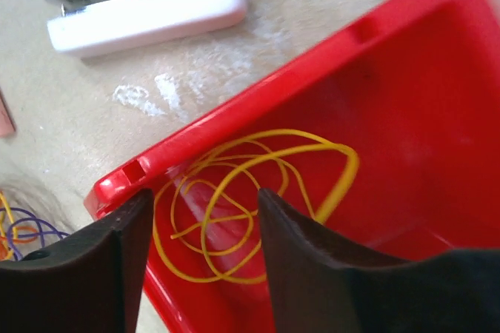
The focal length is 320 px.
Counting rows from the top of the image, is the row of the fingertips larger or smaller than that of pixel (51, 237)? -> smaller
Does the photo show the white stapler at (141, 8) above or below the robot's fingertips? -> above
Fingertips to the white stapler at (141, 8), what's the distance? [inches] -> ~3.8 in
